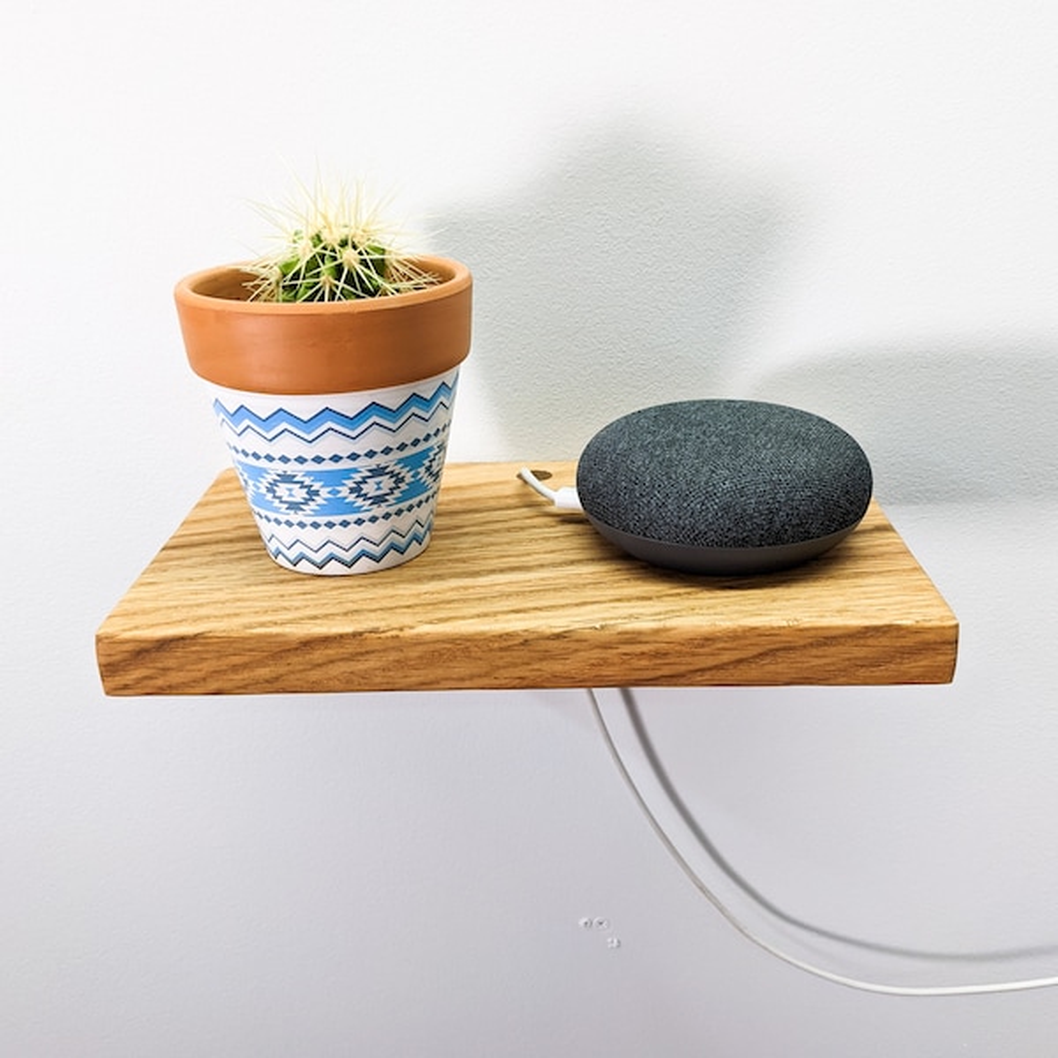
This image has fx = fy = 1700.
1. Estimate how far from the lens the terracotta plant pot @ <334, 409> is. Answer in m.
0.544 m.
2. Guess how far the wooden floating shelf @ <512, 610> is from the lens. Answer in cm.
55.3 cm.
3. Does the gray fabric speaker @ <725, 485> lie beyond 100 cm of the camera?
No.
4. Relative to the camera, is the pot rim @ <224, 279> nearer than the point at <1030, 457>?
Yes.
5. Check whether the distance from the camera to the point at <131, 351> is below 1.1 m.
Yes.
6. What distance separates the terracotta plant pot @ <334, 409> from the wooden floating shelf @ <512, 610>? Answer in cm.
8.6 cm.
